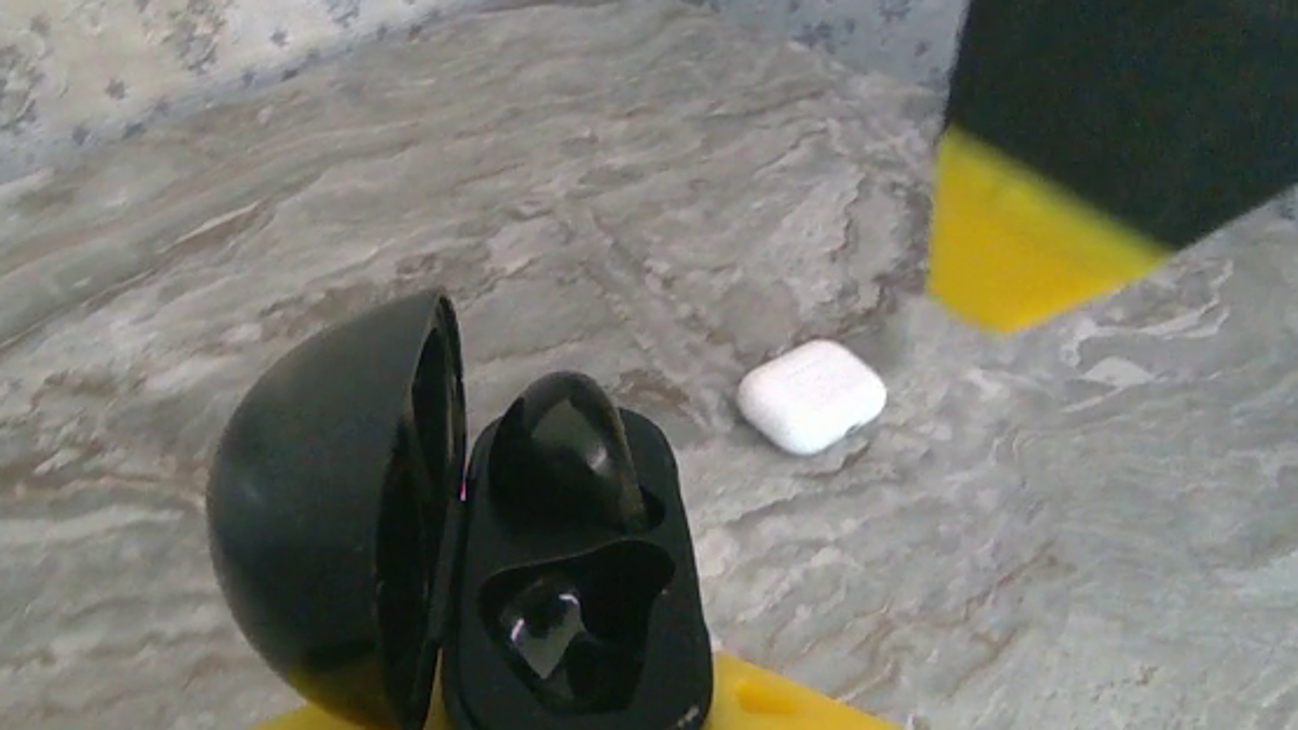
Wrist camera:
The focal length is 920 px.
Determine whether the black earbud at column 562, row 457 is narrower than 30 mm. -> yes
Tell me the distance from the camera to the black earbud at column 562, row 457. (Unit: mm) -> 81
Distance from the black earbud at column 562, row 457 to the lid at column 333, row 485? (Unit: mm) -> 25
